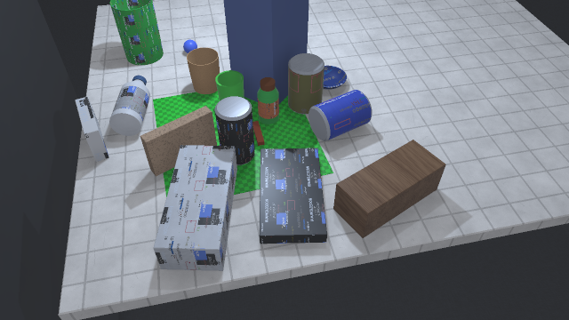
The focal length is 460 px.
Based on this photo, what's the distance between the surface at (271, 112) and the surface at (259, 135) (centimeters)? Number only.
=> 6
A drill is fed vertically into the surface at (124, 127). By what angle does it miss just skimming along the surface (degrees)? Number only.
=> 0
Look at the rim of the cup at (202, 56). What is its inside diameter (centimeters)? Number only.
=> 7
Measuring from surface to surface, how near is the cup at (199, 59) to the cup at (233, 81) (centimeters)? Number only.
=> 2
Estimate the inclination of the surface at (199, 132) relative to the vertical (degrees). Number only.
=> 0
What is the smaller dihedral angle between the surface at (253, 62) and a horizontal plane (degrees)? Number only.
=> 90
